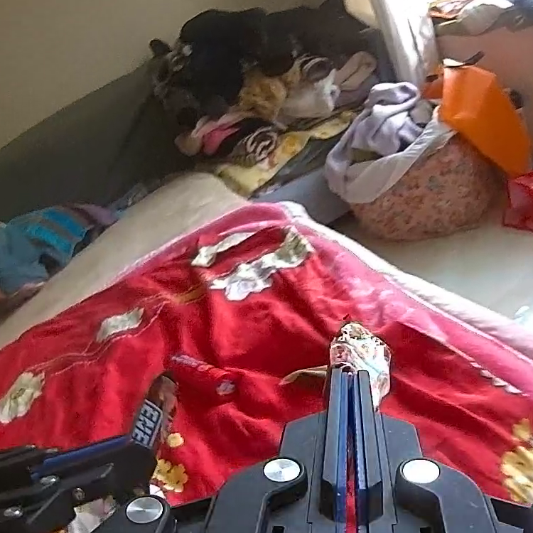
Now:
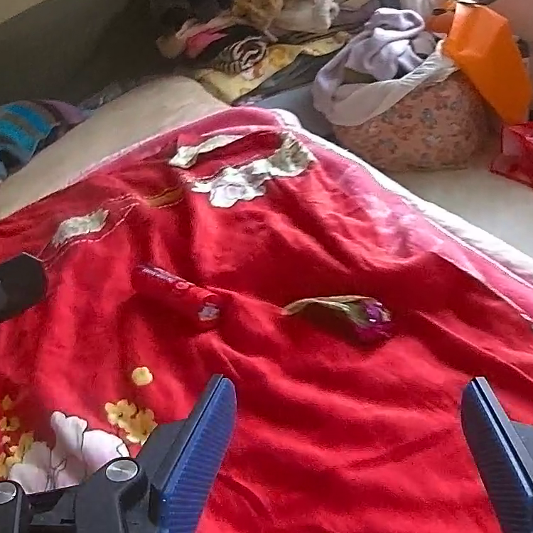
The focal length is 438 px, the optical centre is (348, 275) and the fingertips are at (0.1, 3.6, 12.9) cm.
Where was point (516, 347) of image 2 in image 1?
[467, 391]
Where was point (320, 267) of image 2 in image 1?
[311, 344]
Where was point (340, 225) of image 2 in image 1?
[327, 308]
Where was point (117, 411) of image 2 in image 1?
[156, 468]
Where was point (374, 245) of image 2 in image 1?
[355, 320]
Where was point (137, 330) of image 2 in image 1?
[170, 405]
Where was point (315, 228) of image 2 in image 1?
[308, 312]
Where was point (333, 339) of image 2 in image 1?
[320, 399]
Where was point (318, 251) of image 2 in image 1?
[310, 331]
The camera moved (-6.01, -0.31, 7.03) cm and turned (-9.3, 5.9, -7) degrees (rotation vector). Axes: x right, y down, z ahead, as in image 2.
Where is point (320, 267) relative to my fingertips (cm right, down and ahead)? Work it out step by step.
Same point in image 1: (311, 344)
Lens distortion: small
With the camera's turn undone = (311, 344) rotated by (9.3, -5.9, 7) degrees = (262, 265)
Disparity in x = 262 − 320 = -58 px
Pixels from centre = 262 − 348 = -86 px
Depth = (focal length × move right − pixels from centre × move ahead) / disparity = (438 × (-6.01) − (-86) × 7.03) / (-58) = (-2632.38 − (-604.58)) / (-58) = -2027.8 / (-58) = 35.0 cm
Right of the camera = (x − centre x) × depth / focal length = (320 − 348) × 35.0 / 438 = -2.2 cm
Down from the camera = (y − centre y) × depth / focal length = (267 − 275) × 35.0 / 438 = -0.6 cm
Offset = (right, down, depth) − fingertips = (-2.2, -0.6, 35.0) − (0.1, 3.6, 12.9) = (-2.3, -4.2, 22.1) cm
Between the fingers? no
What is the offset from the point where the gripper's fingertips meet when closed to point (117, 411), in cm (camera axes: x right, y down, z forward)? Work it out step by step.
Same point in image 1: (156, 468)
Lens distortion: too large to triangulate
Estimated depth ≈ 27.3 cm
Right of the camera ≈ -16.7 cm
Down from the camera ≈ 9.8 cm
Offset = (right, down, depth) − fingertips = (-16.7, 9.8, 27.3) − (0.1, 3.6, 12.9) = (-16.8, 6.2, 14.4) cm
Between the fingers? no
